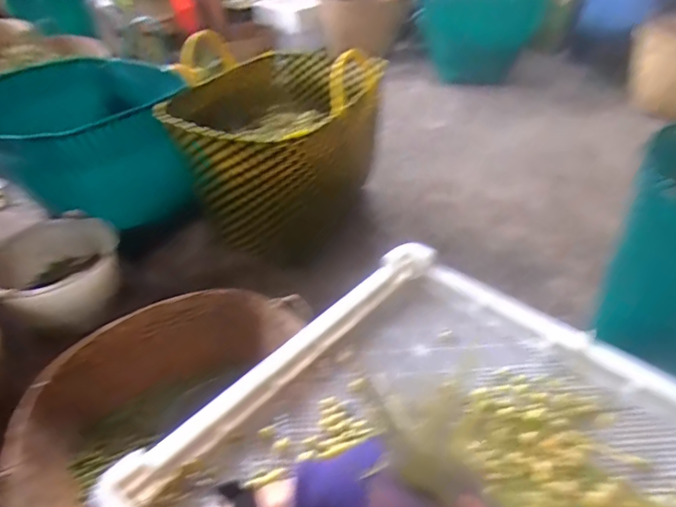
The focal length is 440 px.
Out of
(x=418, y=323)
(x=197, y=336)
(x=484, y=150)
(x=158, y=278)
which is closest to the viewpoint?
(x=418, y=323)

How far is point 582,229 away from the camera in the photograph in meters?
1.395

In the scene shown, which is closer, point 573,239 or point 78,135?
point 78,135

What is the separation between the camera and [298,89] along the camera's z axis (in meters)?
1.447

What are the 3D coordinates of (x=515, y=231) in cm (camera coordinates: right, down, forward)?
(57.0, -7.0, 140.9)

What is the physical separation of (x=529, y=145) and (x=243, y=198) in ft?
4.298

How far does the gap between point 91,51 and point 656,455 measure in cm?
219.8

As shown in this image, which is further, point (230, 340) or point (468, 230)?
point (468, 230)

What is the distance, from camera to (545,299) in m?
1.167

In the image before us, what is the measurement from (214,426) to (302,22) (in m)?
2.499

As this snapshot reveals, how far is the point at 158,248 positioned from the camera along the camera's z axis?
132.0cm

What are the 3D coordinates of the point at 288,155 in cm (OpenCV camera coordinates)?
(-11.5, -22.6, 101.7)

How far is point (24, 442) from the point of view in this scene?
72.2cm

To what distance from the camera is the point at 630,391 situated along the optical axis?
0.602 m

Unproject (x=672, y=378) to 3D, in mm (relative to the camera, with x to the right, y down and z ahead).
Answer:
(625, 233, 820)

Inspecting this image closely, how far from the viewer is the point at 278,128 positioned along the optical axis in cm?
137.1

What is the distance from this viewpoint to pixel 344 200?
132.4 cm

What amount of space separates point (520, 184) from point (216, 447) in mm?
1442

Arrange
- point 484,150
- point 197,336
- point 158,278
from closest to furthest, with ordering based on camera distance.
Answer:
point 197,336, point 158,278, point 484,150

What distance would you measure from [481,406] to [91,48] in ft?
6.587

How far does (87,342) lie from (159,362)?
16.0cm

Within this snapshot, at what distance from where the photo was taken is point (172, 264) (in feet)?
4.377

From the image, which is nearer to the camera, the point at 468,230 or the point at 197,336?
the point at 197,336
